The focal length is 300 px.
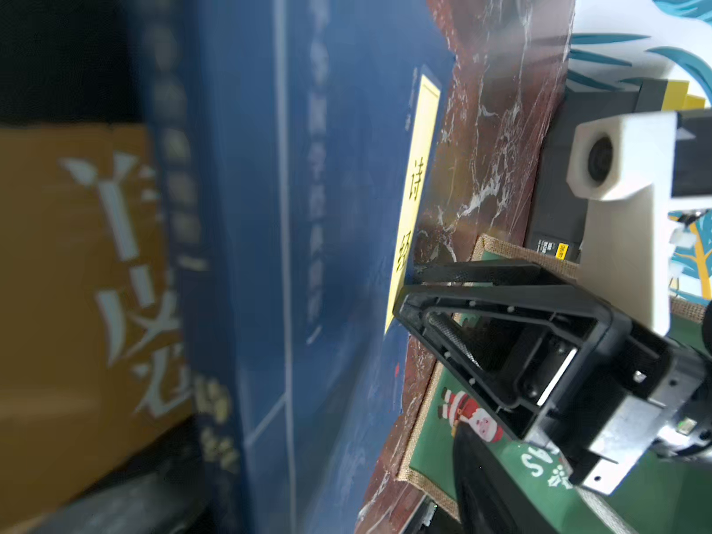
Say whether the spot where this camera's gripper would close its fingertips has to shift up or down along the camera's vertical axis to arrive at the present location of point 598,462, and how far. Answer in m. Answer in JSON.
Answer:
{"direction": "down", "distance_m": 0.023}

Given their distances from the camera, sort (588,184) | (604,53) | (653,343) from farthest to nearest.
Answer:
1. (604,53)
2. (588,184)
3. (653,343)

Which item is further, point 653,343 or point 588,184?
point 588,184

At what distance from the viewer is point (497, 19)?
0.184 metres

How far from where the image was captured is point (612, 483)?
11.6cm

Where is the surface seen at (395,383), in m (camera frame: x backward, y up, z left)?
(-0.182, -0.067, -0.024)

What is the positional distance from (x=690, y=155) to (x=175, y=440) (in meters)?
0.190

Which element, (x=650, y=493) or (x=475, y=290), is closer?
(x=475, y=290)

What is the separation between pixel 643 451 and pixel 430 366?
0.612ft

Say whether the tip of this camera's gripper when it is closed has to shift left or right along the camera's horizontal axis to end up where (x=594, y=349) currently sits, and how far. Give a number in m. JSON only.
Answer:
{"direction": "right", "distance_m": 0.092}

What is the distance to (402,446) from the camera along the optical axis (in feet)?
0.963

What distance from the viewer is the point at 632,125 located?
0.115 metres

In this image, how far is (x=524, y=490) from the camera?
0.861 feet

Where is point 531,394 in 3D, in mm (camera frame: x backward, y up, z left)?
(-126, -52, -76)

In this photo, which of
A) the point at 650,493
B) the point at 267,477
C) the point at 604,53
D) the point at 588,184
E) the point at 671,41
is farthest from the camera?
the point at 604,53

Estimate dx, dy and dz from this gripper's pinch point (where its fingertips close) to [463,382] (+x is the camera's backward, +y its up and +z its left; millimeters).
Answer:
(-43, 0, -46)

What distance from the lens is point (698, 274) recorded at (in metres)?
0.604

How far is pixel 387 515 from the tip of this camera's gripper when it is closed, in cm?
30.8

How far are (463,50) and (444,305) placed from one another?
13.0 centimetres

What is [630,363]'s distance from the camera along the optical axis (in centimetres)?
11.5

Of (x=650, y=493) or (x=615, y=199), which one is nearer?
(x=615, y=199)

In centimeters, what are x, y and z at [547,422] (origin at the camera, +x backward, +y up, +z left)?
(-12.8, -6.4, -8.4)

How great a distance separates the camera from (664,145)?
11.0 cm

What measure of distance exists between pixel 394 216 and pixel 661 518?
31.2 cm

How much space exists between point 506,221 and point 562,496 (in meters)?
0.292

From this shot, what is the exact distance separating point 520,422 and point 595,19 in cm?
57.2

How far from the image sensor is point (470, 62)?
0.559 feet
